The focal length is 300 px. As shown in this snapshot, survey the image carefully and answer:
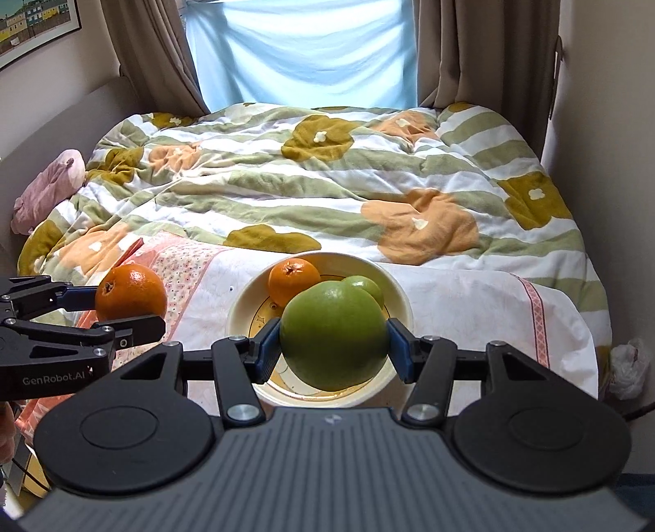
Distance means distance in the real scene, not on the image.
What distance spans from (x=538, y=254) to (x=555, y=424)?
0.670m

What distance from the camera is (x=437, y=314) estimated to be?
34.1 cm

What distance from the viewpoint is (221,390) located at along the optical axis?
65 millimetres

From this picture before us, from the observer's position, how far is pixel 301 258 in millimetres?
379

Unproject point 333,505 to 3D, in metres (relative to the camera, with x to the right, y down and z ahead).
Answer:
(0.000, 0.038, 0.034)

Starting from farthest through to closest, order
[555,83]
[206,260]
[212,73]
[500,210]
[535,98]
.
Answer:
[212,73]
[535,98]
[555,83]
[500,210]
[206,260]

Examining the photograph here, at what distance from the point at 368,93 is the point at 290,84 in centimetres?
39.7

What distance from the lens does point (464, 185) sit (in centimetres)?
73.9

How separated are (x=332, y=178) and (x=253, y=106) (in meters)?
0.659

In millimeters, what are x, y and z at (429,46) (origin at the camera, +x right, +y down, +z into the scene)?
(380, -793, 943)

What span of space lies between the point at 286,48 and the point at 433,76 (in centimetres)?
72.7

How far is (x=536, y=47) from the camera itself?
2.664 feet

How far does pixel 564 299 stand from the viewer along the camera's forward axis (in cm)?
32.1

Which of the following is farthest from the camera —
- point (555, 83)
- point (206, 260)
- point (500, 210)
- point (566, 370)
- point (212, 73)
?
point (212, 73)

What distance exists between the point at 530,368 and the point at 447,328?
10.78 inches

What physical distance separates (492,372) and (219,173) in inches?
38.69

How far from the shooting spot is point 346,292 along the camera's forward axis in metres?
0.121

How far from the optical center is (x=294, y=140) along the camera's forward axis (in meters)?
0.995

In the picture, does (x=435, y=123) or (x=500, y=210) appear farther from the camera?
(x=435, y=123)

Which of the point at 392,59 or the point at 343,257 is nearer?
the point at 343,257

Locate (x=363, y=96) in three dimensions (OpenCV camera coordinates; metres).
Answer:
(0.159, -0.756, 1.354)

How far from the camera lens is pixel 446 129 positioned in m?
1.015

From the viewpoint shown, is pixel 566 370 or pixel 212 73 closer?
pixel 566 370
